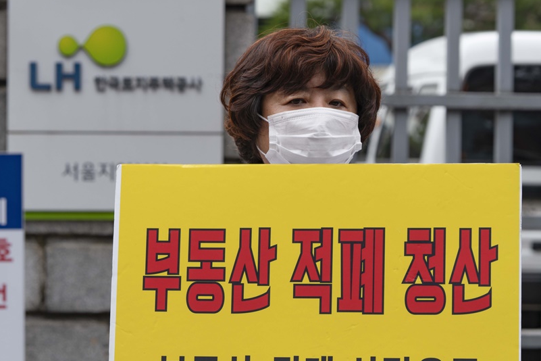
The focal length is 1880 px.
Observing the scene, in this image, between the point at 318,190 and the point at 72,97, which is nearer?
the point at 318,190

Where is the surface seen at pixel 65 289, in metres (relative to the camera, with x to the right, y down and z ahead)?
(-0.90, 0.48, 8.27)

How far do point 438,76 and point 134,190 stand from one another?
1181 centimetres

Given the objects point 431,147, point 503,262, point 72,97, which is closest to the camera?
point 503,262

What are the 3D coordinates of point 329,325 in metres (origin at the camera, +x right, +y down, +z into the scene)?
(0.12, 0.29, 3.75)

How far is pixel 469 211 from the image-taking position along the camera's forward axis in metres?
3.79

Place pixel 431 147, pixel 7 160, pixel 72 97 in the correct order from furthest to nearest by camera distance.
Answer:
pixel 431 147 → pixel 72 97 → pixel 7 160

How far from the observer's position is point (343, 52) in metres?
4.18

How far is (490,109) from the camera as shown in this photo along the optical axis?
8.59 meters

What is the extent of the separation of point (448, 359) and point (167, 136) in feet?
15.2

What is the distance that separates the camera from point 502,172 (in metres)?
3.80

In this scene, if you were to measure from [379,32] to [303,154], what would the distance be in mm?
38151

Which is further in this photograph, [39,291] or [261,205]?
[39,291]

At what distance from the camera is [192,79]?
8199 mm

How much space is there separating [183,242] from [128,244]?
0.11 metres

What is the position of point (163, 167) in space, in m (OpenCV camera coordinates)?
(-0.22, -0.03, 3.88)

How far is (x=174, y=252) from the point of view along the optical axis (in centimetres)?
381

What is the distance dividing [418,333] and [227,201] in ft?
1.58

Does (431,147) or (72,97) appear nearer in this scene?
(72,97)

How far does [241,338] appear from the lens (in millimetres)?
3743

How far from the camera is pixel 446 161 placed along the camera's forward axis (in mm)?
8630

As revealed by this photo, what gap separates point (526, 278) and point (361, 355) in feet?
36.9

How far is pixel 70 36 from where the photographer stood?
8.12 meters
